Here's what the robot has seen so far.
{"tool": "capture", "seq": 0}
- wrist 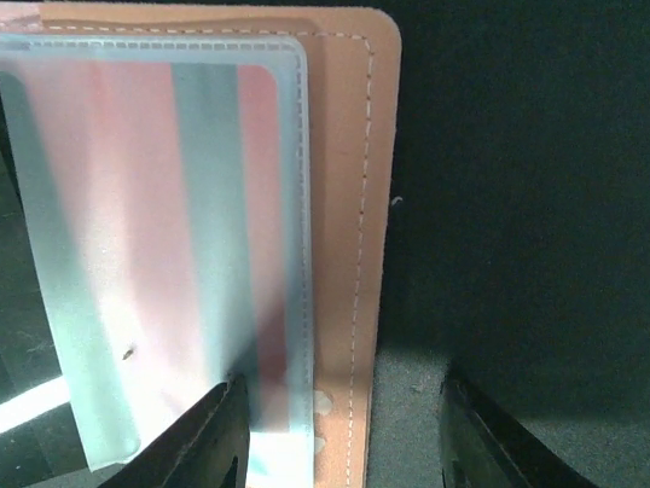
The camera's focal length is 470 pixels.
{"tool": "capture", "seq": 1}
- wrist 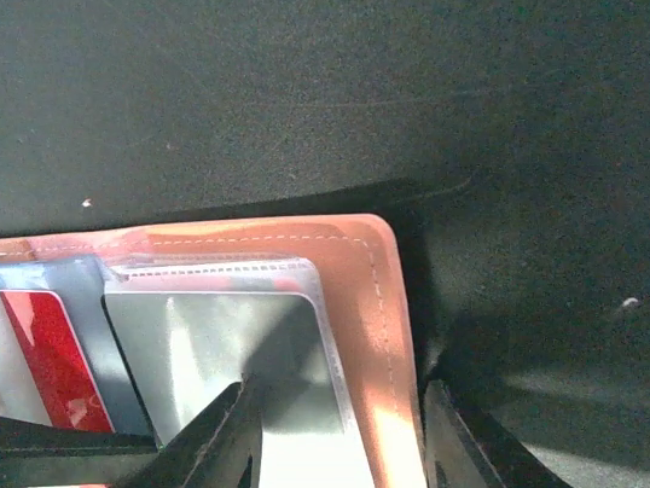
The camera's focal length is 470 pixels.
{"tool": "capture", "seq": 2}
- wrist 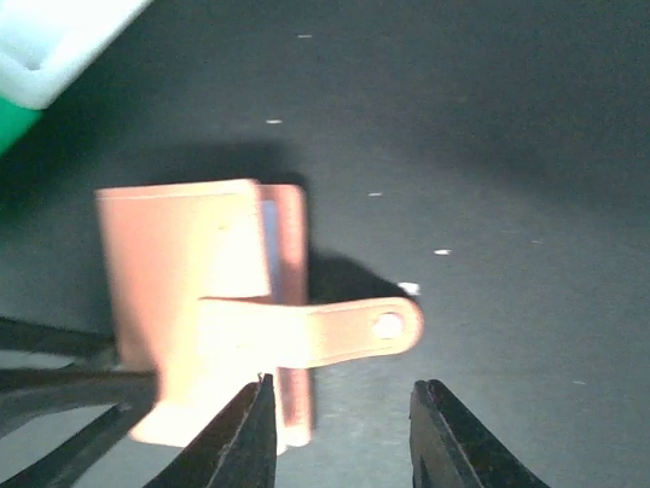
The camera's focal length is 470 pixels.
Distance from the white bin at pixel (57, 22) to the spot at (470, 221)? roughly 152 mm
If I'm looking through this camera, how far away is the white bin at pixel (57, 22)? roughly 152 mm
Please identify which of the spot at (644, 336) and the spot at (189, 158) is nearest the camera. the spot at (644, 336)
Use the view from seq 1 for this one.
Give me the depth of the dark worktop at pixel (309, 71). roughly 81 mm
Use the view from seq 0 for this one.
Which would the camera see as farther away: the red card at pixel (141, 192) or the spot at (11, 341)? the spot at (11, 341)
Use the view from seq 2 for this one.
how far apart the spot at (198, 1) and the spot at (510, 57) roughly 115 mm
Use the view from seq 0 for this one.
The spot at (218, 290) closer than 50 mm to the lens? no
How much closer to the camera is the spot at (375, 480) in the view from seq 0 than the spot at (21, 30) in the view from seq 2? 43 mm
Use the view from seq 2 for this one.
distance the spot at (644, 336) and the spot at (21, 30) roughly 228 mm
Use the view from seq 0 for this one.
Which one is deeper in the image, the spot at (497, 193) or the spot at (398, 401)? the spot at (398, 401)
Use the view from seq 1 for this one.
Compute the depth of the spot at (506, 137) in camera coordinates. roughly 73 mm
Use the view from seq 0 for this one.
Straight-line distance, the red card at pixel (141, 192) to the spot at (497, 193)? roughly 60 mm
